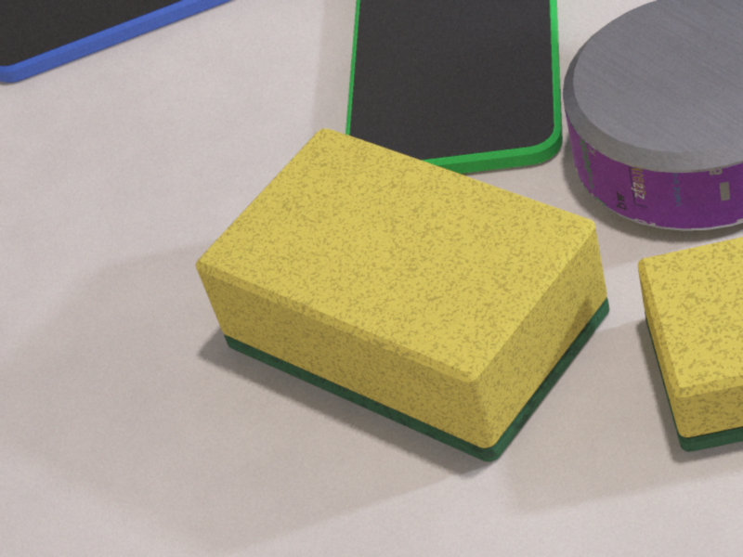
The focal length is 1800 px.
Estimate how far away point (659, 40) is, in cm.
59.3
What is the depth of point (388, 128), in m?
0.63
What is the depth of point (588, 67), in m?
0.59
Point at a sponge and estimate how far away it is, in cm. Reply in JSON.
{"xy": [409, 290], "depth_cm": 53.3}
